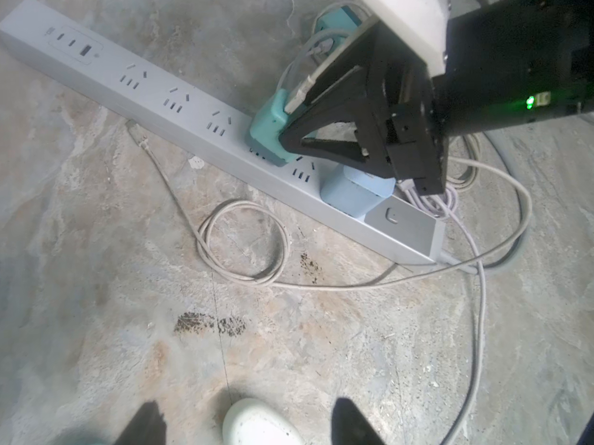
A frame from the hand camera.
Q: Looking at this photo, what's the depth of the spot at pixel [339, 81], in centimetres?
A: That's 20.0 cm.
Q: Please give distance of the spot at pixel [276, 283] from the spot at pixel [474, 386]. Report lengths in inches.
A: My estimate is 7.8 in.
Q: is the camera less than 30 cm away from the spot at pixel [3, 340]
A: yes
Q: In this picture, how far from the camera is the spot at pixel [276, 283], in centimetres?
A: I'd estimate 27.8 cm.
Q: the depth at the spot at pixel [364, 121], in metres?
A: Close to 0.188 m.
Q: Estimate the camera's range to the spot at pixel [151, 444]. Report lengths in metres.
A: Approximately 0.075 m.
